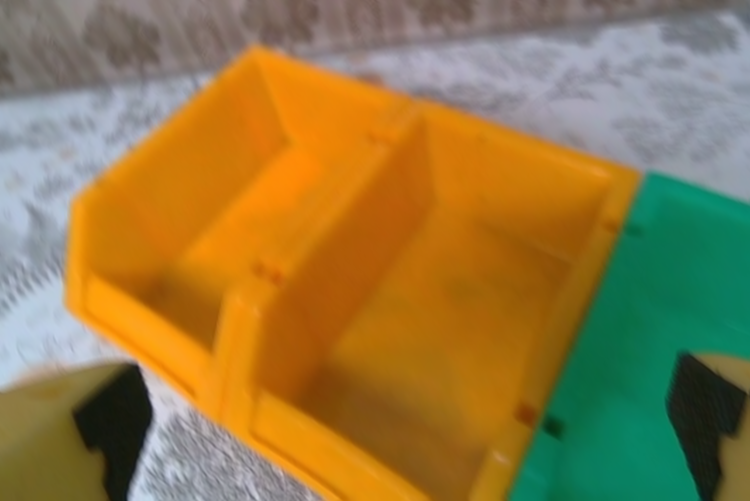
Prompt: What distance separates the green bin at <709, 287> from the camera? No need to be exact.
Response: 10 inches.

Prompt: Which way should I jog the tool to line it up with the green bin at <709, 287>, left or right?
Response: Right.

